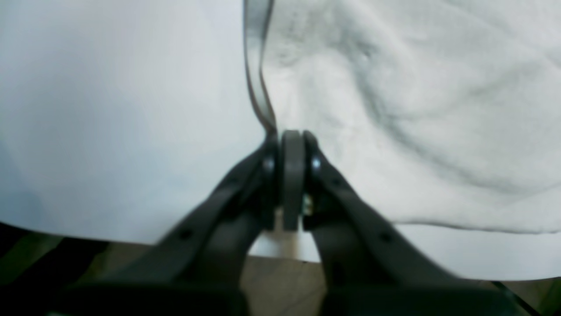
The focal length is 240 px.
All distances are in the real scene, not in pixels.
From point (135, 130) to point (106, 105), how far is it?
0.052 feet

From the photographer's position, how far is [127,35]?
0.332ft

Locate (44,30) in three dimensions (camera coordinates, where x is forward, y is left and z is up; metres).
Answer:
(0.096, 0.100, 0.054)

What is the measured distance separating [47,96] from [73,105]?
11mm

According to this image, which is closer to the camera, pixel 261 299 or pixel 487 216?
pixel 487 216

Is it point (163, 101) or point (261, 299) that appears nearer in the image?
point (163, 101)

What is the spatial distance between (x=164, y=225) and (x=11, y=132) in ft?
0.257

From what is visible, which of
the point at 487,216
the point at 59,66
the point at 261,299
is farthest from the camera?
the point at 261,299

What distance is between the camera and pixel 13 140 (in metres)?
0.105

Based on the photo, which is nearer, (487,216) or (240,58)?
(240,58)

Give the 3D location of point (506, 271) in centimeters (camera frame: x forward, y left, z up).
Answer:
(16.4, -15.5, -7.8)

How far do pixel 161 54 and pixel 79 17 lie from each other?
35mm

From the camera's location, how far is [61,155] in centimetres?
11.0

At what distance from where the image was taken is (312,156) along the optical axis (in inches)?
3.85

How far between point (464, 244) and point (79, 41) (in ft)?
0.773

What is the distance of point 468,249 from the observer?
155mm

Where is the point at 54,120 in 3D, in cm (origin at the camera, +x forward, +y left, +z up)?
(10.6, 10.4, 1.8)

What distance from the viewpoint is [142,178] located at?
117 mm

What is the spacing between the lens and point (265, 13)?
106 millimetres

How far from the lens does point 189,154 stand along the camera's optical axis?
116 mm

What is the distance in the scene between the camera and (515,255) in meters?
0.161

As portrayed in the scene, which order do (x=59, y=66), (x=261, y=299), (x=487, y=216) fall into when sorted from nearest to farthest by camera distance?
(x=59, y=66) < (x=487, y=216) < (x=261, y=299)
